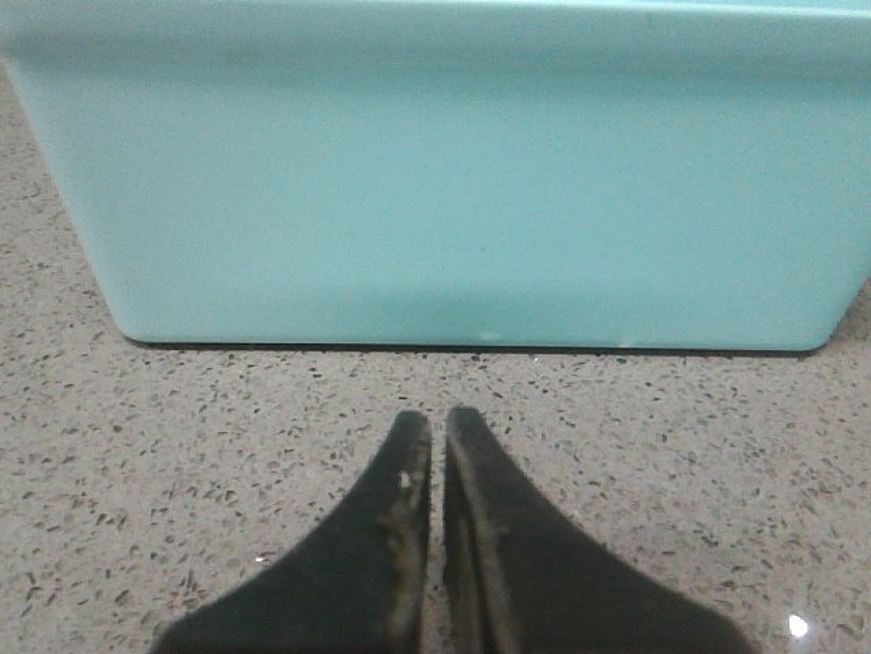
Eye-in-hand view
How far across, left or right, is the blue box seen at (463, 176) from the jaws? 0.8 cm right or so.
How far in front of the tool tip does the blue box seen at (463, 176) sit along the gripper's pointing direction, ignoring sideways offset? 7.1 cm or so.
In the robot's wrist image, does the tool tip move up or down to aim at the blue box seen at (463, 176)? Direction: up.
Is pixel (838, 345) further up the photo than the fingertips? Yes.
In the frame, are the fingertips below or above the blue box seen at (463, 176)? The fingertips appear below the blue box seen at (463, 176) in the frame.
